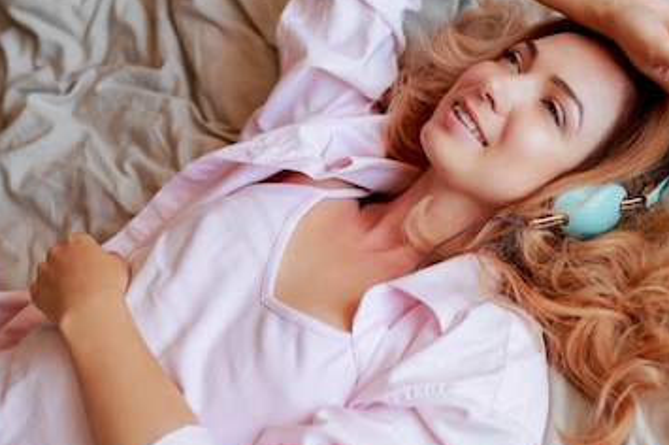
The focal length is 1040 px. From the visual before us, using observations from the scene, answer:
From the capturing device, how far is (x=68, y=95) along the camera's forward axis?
144 centimetres

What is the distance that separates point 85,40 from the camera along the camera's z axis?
4.93 ft

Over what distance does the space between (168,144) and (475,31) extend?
0.43m

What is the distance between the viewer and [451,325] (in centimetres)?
96

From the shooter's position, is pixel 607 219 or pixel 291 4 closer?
pixel 607 219

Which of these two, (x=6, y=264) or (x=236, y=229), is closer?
(x=236, y=229)

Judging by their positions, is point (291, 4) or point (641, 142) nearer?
point (641, 142)

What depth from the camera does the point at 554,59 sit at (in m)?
1.09

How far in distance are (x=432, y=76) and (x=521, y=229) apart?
0.27 metres

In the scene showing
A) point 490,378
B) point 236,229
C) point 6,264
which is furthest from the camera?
point 6,264

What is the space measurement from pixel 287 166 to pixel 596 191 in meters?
0.34

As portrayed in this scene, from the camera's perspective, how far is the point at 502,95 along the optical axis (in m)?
1.05

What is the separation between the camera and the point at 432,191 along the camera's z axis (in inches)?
44.0

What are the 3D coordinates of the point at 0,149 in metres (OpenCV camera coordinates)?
(-0.44, -0.10, 1.39)

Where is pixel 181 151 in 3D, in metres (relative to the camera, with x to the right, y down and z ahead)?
(-0.20, -0.09, 1.36)

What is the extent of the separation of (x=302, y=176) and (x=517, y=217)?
0.27m

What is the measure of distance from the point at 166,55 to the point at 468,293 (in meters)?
0.64

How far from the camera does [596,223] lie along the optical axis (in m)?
1.05

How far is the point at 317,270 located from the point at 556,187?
0.26 meters

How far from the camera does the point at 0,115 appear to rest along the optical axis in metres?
1.46

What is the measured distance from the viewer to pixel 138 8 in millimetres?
1508

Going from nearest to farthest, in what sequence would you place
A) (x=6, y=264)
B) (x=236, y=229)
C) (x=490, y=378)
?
(x=490, y=378)
(x=236, y=229)
(x=6, y=264)

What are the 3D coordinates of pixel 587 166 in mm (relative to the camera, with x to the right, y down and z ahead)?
(265, -58, 1077)
